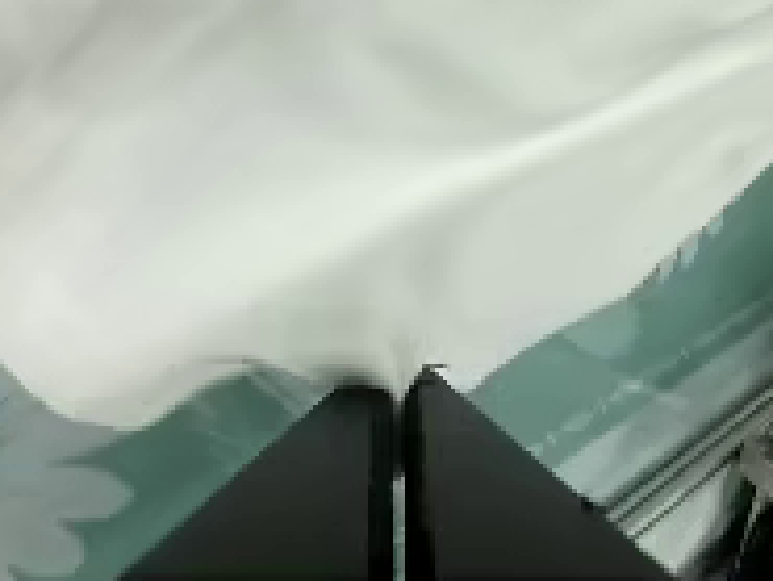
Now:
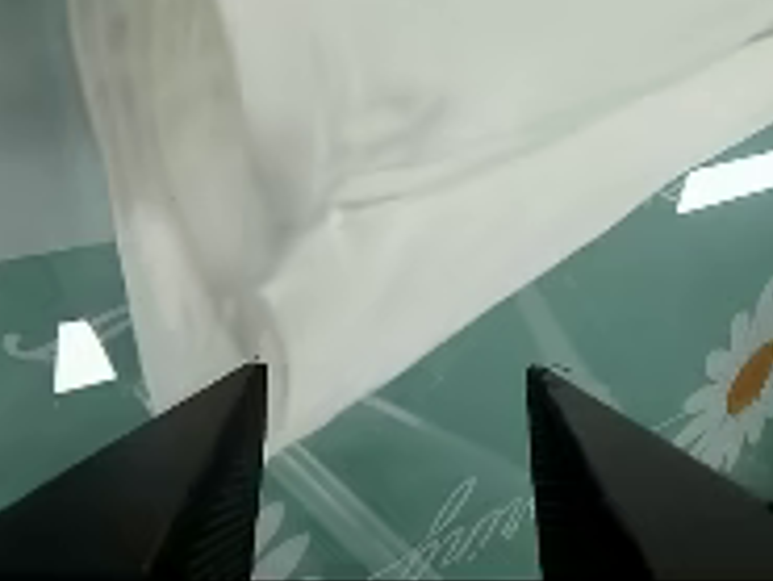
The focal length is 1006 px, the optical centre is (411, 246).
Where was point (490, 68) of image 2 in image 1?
out of view
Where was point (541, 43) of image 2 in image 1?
out of view
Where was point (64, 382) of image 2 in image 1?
out of view
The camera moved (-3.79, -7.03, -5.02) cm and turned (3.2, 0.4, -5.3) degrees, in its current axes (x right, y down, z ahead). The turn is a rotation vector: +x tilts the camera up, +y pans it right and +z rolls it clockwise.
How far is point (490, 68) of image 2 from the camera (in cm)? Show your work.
Match in image 1: out of view, so can't triangulate
Depth ~ 24.4 cm
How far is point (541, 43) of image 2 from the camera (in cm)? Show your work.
Match in image 1: out of view, so can't triangulate
Depth ~ 25.2 cm
